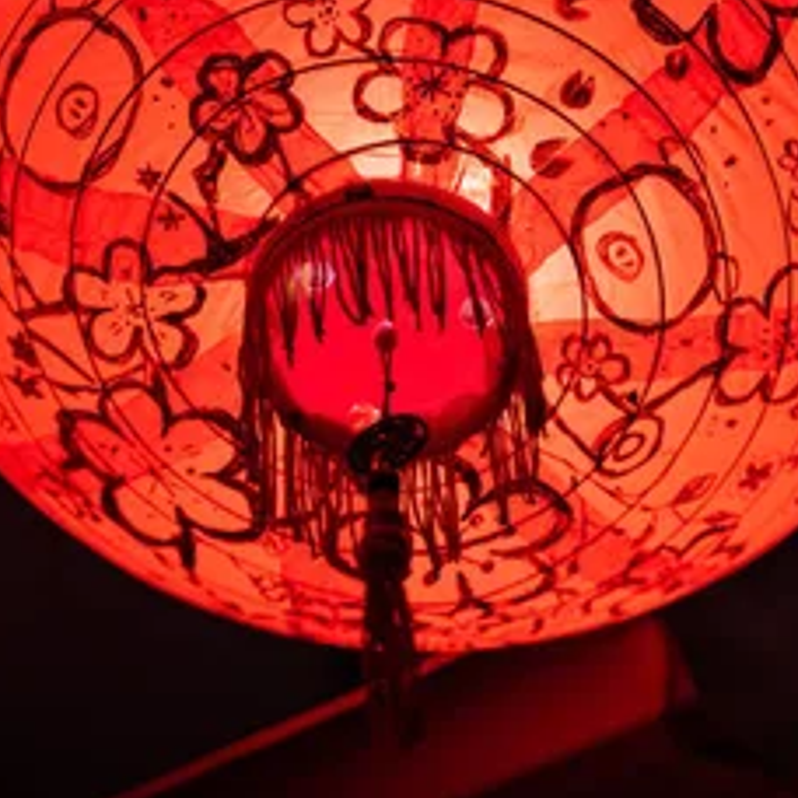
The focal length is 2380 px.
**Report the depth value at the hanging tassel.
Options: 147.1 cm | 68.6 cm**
68.6 cm

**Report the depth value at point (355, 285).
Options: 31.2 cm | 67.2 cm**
67.2 cm

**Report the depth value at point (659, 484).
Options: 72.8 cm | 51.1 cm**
72.8 cm

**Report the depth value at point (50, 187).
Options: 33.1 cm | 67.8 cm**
67.8 cm

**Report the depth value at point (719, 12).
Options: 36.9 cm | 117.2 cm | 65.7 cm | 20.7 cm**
65.7 cm

